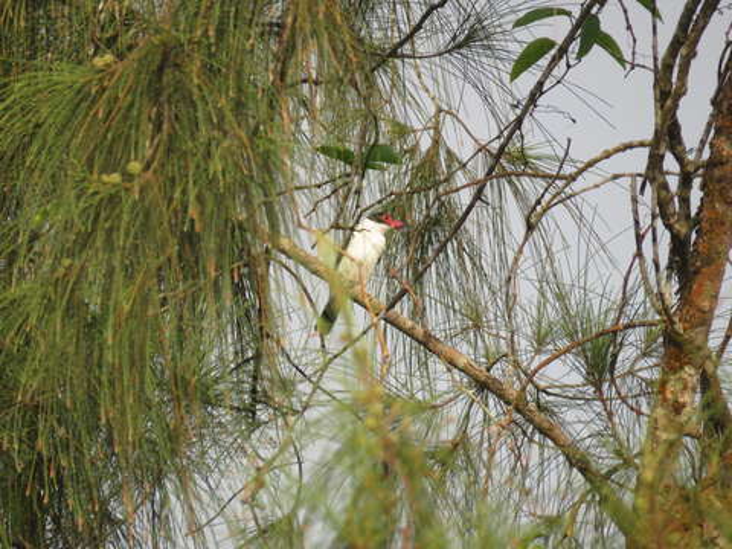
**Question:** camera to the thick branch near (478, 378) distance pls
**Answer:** 302.4 centimetres

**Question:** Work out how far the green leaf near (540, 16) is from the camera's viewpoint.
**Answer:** 287.2 centimetres

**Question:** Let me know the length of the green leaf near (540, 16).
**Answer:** 8.4 centimetres

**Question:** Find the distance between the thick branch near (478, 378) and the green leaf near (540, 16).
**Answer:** 58.1 centimetres

